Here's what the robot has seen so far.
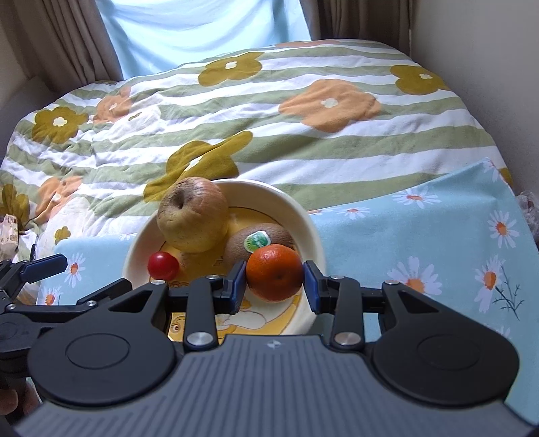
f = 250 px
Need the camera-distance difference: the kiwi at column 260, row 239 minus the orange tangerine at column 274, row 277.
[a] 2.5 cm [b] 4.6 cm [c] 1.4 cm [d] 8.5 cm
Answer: d
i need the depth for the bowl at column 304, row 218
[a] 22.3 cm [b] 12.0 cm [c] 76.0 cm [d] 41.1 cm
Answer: a
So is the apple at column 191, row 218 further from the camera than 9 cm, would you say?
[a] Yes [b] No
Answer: a
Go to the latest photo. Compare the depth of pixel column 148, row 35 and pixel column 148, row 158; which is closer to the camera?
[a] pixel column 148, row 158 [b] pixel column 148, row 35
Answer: a
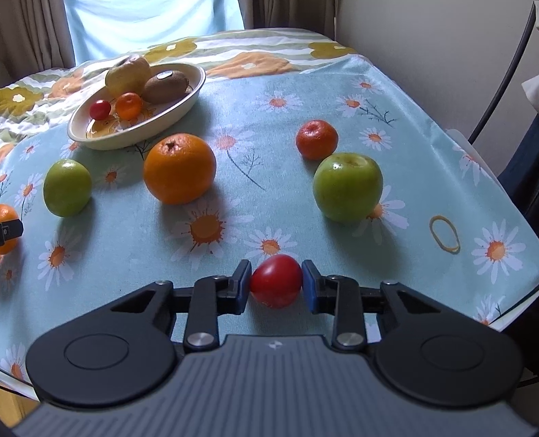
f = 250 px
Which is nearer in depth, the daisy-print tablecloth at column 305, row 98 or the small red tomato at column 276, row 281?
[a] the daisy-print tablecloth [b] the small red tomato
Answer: b
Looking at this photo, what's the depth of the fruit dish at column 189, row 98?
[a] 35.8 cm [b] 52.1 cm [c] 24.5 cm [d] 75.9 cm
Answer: c
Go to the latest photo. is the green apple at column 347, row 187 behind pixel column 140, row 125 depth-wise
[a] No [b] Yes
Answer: a
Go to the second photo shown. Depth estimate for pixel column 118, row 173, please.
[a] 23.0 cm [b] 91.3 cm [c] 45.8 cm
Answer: a
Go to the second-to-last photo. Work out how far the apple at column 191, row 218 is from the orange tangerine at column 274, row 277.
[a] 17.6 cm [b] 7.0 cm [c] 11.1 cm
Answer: c
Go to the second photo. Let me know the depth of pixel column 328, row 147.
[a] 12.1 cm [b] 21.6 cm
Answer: b
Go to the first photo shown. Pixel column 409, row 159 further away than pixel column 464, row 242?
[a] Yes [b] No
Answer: a
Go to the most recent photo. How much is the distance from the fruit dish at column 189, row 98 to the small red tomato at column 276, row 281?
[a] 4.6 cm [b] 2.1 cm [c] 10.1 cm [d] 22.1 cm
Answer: d
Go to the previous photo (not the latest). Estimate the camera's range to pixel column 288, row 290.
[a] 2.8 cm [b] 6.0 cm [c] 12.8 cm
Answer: c
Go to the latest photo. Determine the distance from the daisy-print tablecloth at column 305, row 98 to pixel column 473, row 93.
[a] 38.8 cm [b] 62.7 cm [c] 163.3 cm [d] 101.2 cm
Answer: b
